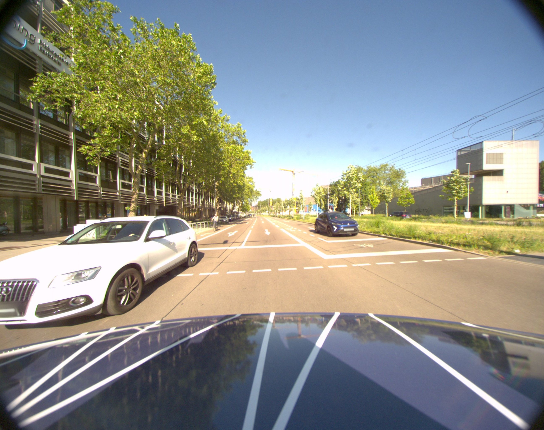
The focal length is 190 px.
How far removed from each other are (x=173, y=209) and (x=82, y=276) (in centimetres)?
3873

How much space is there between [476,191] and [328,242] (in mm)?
40913

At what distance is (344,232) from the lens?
37.3 feet

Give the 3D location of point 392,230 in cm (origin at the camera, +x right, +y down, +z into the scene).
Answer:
(731, 79, 1167)

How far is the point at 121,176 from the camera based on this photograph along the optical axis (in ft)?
74.8

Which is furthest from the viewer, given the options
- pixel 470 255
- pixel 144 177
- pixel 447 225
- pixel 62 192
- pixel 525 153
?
pixel 525 153

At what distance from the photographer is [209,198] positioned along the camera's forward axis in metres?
63.9

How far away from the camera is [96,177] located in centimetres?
2028

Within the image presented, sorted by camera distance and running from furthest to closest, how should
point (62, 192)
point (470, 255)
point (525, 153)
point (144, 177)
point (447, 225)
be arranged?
point (525, 153)
point (144, 177)
point (447, 225)
point (62, 192)
point (470, 255)

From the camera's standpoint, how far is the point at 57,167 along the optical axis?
50.4 ft

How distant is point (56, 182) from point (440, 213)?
58.8 metres

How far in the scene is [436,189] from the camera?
139 ft

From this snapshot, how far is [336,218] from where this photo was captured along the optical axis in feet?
43.8

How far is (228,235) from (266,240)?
5027 millimetres

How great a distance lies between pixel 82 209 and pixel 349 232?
29.1 meters

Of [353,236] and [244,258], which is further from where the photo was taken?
[353,236]

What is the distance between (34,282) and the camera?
2507 millimetres

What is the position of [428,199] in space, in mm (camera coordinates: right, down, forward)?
(36150, -4162, 44439)

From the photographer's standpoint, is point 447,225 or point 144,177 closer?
point 447,225

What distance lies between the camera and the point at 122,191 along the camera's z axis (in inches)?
828

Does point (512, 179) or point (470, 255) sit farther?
point (512, 179)

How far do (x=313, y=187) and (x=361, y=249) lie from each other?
2186 cm

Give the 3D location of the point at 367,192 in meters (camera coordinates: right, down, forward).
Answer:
(33.64, -8.72, 67.90)
